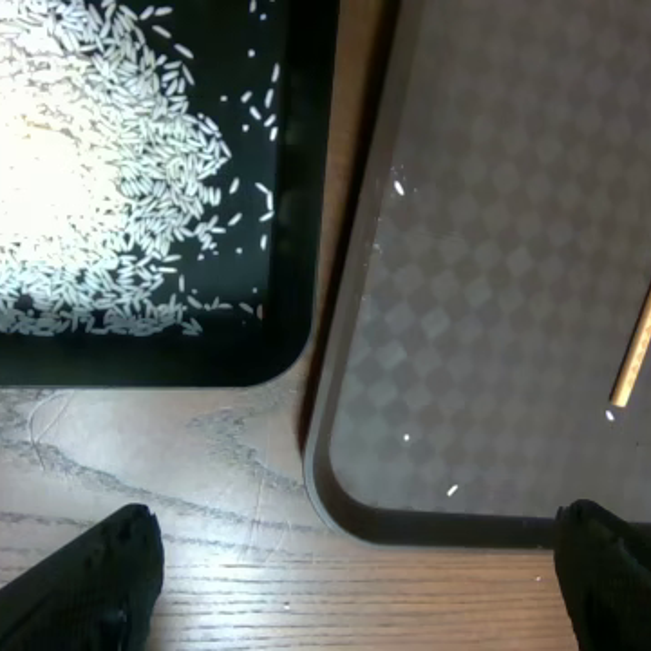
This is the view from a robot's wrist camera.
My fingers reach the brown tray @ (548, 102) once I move 9 cm right, 5 cm up and 21 cm forward.
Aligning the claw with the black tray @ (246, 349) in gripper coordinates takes 4 cm left and 4 cm down.
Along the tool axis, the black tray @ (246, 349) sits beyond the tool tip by 14 cm.
